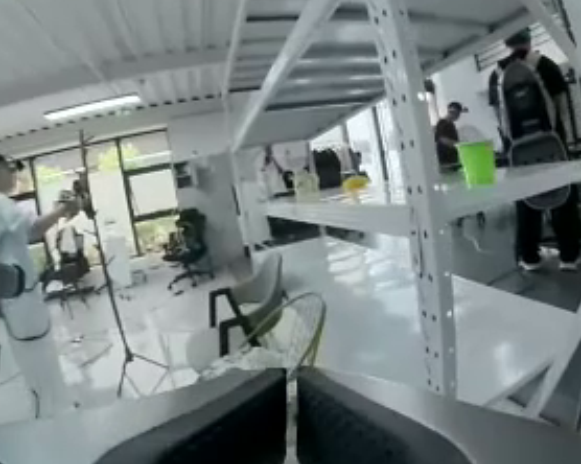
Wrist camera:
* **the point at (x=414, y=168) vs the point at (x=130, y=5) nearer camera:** the point at (x=414, y=168)
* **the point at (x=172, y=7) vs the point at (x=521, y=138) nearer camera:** the point at (x=521, y=138)
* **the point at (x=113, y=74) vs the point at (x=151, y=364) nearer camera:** the point at (x=151, y=364)
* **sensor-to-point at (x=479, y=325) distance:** 0.79 m
